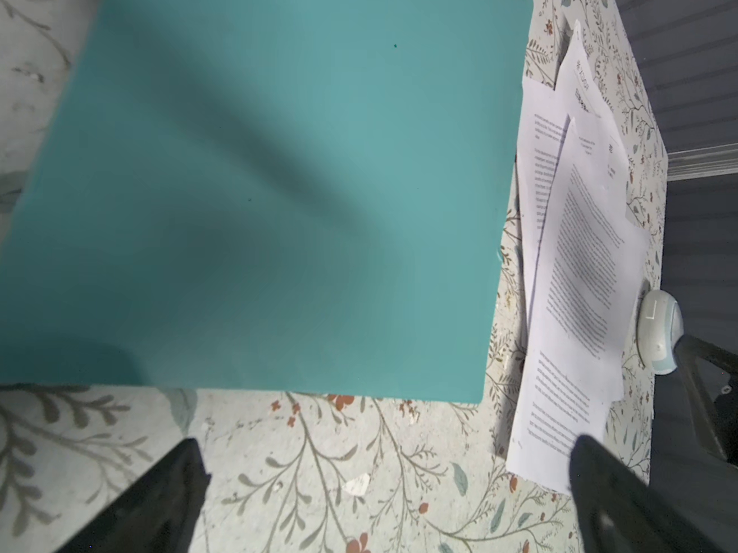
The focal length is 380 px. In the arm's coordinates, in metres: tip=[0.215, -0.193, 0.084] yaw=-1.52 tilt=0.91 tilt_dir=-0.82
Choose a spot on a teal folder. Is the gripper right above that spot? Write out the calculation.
Teal folder: at (282, 168)
Spot straight below the gripper: (249, 396)
Gap right in the picture ≈ 0.002 m
Gap up in the picture ≈ 0.079 m
Picture right, in the arm's axes = (cos(yaw), sin(yaw)) = (cos(-1.52), sin(-1.52)) = (0.051, -0.999)
Picture up, in the arm's axes = (-sin(yaw), cos(yaw)) = (0.999, 0.051)
Move = gap right × picture right + gap up × picture up = 0.002 × (0.051, -0.999) + 0.079 × (0.999, 0.051) = (0.079, 0.002) m
Goal = tip + move = (0.215, -0.193) + (0.079, 0.002) = (0.294, -0.191) m
Length of the move = √(0.079² + 0.002²) = 0.079 m
Lined up (within 0.02 m)? 0.079 ≥ 0.02, so no
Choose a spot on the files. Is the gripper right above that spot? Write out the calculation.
Files: at (579, 255)
Spot straight below the gripper: (249, 396)
Gap right in the picture ≈ 0.345 m
Gap up in the picture ≈ 0.059 m
Picture right, in the arm's axes = (cos(yaw), sin(yaw)) = (cos(-1.52), sin(-1.52)) = (0.051, -0.999)
Picture up, in the arm's axes = (-sin(yaw), cos(yaw)) = (0.999, 0.051)
Move = gap right × picture right + gap up × picture up = 0.345 × (0.051, -0.999) + 0.059 × (0.999, 0.051) = (0.077, -0.342) m
Goal = tip + move = (0.215, -0.193) + (0.077, -0.342) = (0.292, -0.535) m
Length of the move = √(0.077² + (-0.342)²) = 0.351 m
Lined up (within 0.02 m)? 0.351 ≥ 0.02, so no
